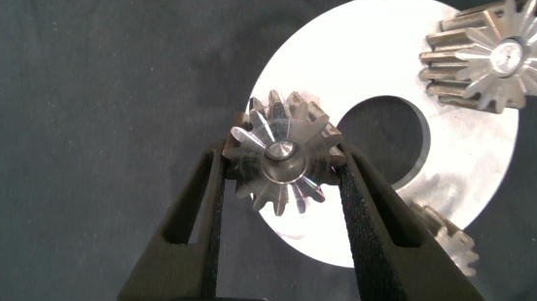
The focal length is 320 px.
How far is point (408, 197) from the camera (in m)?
0.165
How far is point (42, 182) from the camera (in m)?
0.161
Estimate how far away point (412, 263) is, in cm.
7.1
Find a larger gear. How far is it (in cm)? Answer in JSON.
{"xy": [283, 153], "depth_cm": 10.9}
